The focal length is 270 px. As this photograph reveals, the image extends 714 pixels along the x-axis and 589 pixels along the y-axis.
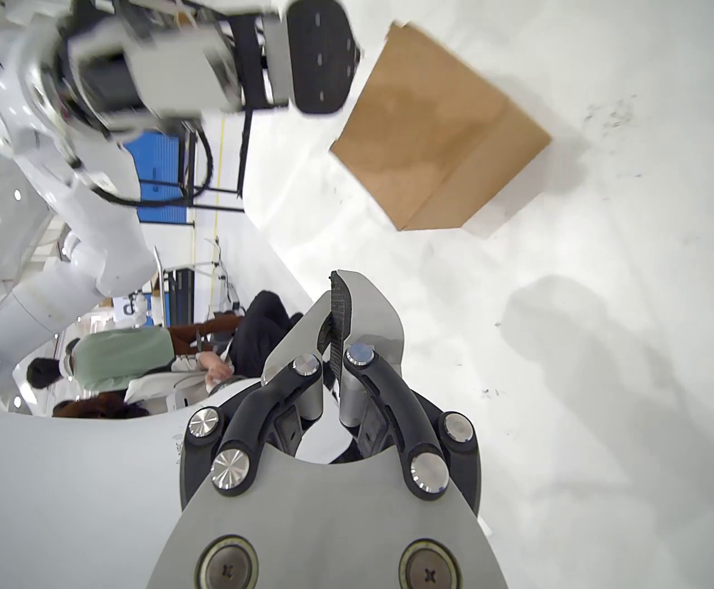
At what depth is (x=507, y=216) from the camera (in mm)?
185

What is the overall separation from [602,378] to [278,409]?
0.188 metres

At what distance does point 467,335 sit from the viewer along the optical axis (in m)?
0.217

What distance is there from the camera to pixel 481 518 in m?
0.211

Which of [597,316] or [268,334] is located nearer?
[597,316]

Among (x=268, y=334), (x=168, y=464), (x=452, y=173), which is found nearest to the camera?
(x=452, y=173)

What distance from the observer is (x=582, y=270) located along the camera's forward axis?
15.2 cm

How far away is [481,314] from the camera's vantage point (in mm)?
205

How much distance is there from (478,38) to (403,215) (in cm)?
16.4

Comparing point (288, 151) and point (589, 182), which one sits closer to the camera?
point (589, 182)

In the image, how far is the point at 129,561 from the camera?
0.215 meters

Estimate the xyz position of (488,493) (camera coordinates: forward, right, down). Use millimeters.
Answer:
(206, 118, 169)

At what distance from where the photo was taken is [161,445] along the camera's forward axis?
298mm

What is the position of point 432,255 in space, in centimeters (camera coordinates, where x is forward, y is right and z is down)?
(23.8, 7.8, -2.7)

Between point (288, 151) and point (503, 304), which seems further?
point (288, 151)

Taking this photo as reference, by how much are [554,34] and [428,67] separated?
10.5 centimetres

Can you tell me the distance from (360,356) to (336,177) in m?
0.310

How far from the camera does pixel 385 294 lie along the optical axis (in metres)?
0.289

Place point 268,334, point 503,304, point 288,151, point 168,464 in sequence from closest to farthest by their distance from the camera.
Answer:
point 503,304 < point 168,464 < point 288,151 < point 268,334

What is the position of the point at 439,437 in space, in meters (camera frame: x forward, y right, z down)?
(0.069, 0.025, 0.040)

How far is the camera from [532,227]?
17.3 cm

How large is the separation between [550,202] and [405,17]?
23.0 centimetres

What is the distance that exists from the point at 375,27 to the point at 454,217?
247 millimetres
